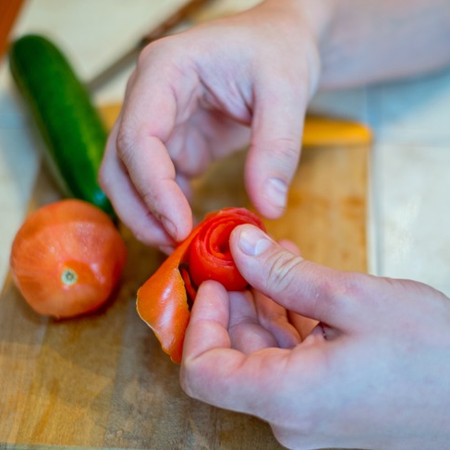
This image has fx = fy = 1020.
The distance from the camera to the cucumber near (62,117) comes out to 25 inches.
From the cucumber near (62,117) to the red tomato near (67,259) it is 5 inches.
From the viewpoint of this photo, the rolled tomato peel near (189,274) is 21 inches away.
